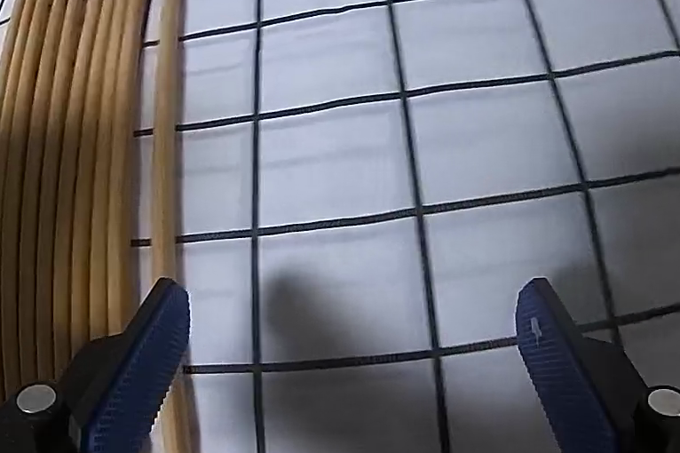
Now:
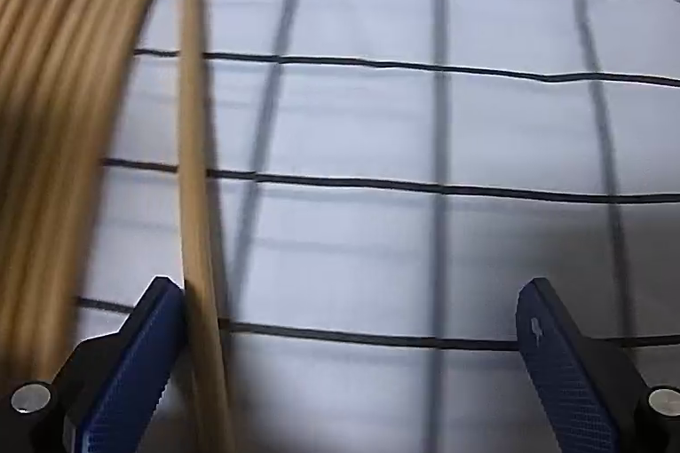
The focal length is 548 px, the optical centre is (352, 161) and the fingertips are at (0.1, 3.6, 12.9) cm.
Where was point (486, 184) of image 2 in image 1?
[441, 82]
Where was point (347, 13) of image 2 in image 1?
out of view
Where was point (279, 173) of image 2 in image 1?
[273, 110]
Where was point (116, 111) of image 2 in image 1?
[139, 96]
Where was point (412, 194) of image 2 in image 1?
[381, 102]
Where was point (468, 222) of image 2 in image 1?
[429, 114]
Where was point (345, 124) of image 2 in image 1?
[319, 62]
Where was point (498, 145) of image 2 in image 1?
[446, 50]
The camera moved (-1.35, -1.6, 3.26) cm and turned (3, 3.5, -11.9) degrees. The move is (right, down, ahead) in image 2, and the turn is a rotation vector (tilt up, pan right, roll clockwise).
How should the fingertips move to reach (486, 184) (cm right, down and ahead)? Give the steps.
Match in image 1: (441, 82)
Lens distortion: small
With the camera's turn undone = (441, 82) rotated by (-3, -3.5, 11.9) degrees = (418, 128)
Shift in x = 418 - 486 = -68 px
Pixels from centre = 418 - 352 = 66 px
Depth = (focal length * move right - pixels from centre * move ahead) / shift = (548 * (-1.35) - 66 * 3.26) / (-68) = (-739.8 - 215.16) / (-68) = -954.96 / (-68) = 14.0 cm
Right of the camera = (x - centre x) * depth / focal length = (486 - 352) * 14.0 / 548 = 3.4 cm
Down from the camera = (y - centre y) * depth / focal length = (184 - 161) * 14.0 / 548 = 0.6 cm
From the fingertips = (right, down, depth) - fingertips = (3.4, 0.6, 14.0) - (0.1, 3.6, 12.9) = (3.3, -3.0, 1.1) cm
If I closed now, would that point be between the fingertips? no
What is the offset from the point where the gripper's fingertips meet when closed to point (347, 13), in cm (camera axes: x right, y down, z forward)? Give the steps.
Match in image 1: out of view, so can't triangulate
Depth by eye: about 16.4 cm
Right of the camera = (x - centre x) * depth / focal length = (347 - 352) * 16.4 / 548 = -0.1 cm
Down from the camera = (y - centre y) * depth / focal length = (13 - 161) * 16.4 / 548 = -4.4 cm
From the fingertips = (right, down, depth) - fingertips = (-0.1, -4.4, 16.4) - (0.1, 3.6, 12.9) = (-0.2, -8.0, 3.5) cm
If I closed now, would that point be between the fingertips? no
